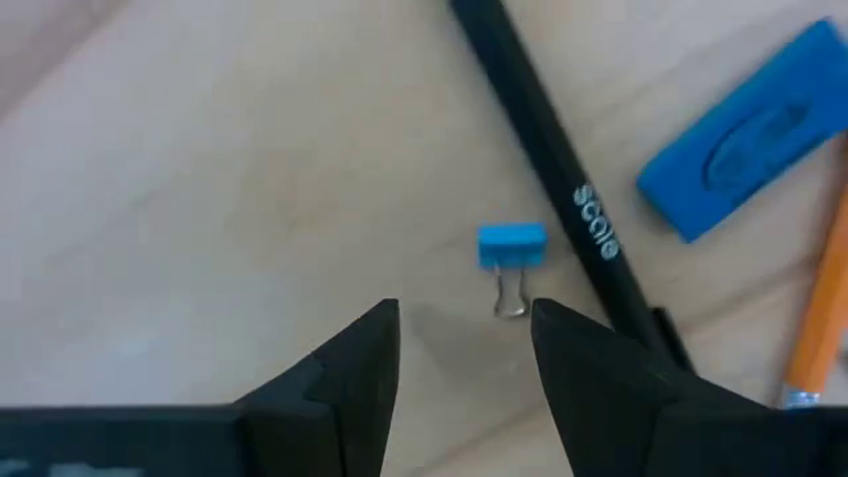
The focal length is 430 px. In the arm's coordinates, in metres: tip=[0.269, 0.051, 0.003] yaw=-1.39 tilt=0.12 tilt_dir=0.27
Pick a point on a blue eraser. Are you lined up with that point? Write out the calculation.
Blue eraser: pixel (742, 133)
Where the gripper would land: (465, 309)
Error right in the image: about 0.059 m
Error up in the image: about 0.045 m
Image right, in the arm's axes = (cos(yaw), sin(yaw)) = (cos(-1.39), sin(-1.39)) = (0.180, -0.984)
Image up, in the arm's axes = (-sin(yaw), cos(yaw)) = (0.984, 0.180)
Move = error right * image right + error up * image up = 0.059 * (0.180, -0.984) + 0.045 * (0.984, 0.180) = (0.055, -0.050) m
Goal = tip + move = (0.269, 0.051) + (0.055, -0.050) = (0.324, 0.001) m
Length of the move = sqrt(0.055^2 + (-0.050)^2) = 0.074 m
Lined up (within 0.02 m)? 0.074 >= 0.02, so no
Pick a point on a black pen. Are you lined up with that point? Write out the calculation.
Black pen: pixel (558, 199)
Where the gripper would land: (465, 309)
Error right in the image: about 0.020 m
Error up in the image: about 0.030 m
Image right, in the arm's axes = (cos(yaw), sin(yaw)) = (cos(-1.39), sin(-1.39)) = (0.180, -0.984)
Image up, in the arm's axes = (-sin(yaw), cos(yaw)) = (0.984, 0.180)
Move = error right * image right + error up * image up = 0.020 * (0.180, -0.984) + 0.030 * (0.984, 0.180) = (0.033, -0.014) m
Goal = tip + move = (0.269, 0.051) + (0.033, -0.014) = (0.302, 0.037) m
Length of the move = sqrt(0.033^2 + (-0.014)^2) = 0.036 m
Lined up (within 0.02 m)? 0.036 >= 0.02, so no
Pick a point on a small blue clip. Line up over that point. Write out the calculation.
Small blue clip: pixel (510, 263)
Where the gripper would land: (465, 309)
Error right in the image: about 0.011 m
Error up in the image: about 0.013 m
Image right, in the arm's axes = (cos(yaw), sin(yaw)) = (cos(-1.39), sin(-1.39)) = (0.180, -0.984)
Image up, in the arm's axes = (-sin(yaw), cos(yaw)) = (0.984, 0.180)
Move = error right * image right + error up * image up = 0.011 * (0.180, -0.984) + 0.013 * (0.984, 0.180) = (0.015, -0.008) m
Goal = tip + move = (0.269, 0.051) + (0.015, -0.008) = (0.284, 0.043) m
Length of the move = sqrt(0.015^2 + (-0.008)^2) = 0.017 m
Already lined up (within 0.02 m)? 0.017 < 0.02, so yes
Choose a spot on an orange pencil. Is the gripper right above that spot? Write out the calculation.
Orange pencil: pixel (822, 318)
Where the gripper would land: (465, 309)
Error right in the image: about 0.088 m
Error up in the image: about 0.000 m
Image right, in the arm's axes = (cos(yaw), sin(yaw)) = (cos(-1.39), sin(-1.39)) = (0.180, -0.984)
Image up, in the arm's axes = (-sin(yaw), cos(yaw)) = (0.984, 0.180)
Move = error right * image right + error up * image up = 0.088 * (0.180, -0.984) + 0.000 * (0.984, 0.180) = (0.016, -0.087) m
Goal = tip + move = (0.269, 0.051) + (0.016, -0.087) = (0.285, -0.036) m
Length of the move = sqrt(0.016^2 + (-0.087)^2) = 0.088 m
Lined up (within 0.02 m)? 0.088 >= 0.02, so no
